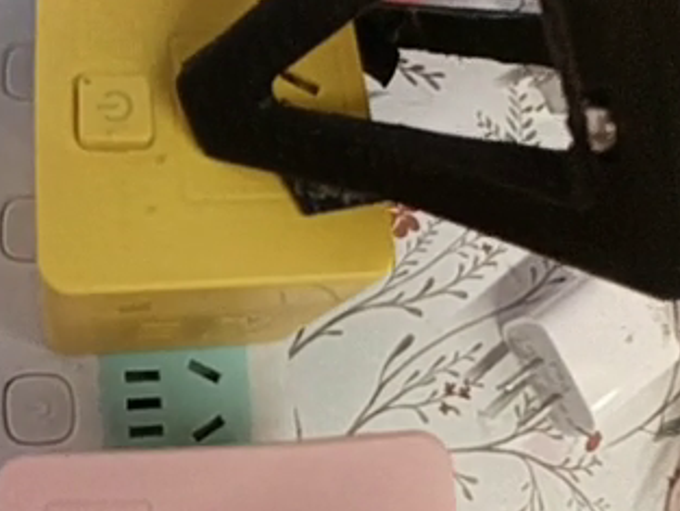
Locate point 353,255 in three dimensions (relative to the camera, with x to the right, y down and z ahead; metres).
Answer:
(0.002, 0.000, 0.121)

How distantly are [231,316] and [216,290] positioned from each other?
2.0cm

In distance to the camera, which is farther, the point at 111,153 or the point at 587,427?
the point at 587,427

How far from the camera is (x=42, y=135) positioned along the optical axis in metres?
0.107

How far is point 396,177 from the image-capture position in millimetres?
104

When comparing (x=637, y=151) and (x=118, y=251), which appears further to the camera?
(x=118, y=251)

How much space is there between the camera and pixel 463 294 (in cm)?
23.1

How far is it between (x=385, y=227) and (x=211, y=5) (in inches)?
1.94

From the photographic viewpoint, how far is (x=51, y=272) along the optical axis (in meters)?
0.102

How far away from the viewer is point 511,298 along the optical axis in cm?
23.8

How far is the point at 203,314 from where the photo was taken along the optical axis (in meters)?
0.129

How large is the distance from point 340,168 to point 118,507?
0.057 meters

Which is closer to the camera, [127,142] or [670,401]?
[127,142]

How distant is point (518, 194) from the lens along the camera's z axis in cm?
9.5

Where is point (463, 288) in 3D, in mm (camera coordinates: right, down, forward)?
(39, 10, 232)

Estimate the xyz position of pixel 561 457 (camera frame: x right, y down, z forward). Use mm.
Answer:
(73, 65, 229)

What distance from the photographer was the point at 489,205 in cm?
9.9

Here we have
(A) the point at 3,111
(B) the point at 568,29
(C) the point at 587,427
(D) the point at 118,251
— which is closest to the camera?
(B) the point at 568,29

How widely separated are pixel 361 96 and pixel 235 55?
0.031m

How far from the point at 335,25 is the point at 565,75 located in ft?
0.103

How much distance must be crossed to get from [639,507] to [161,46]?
21.7 cm

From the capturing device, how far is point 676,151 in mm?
79

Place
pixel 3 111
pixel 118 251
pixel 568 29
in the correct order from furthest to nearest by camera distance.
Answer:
pixel 3 111, pixel 118 251, pixel 568 29
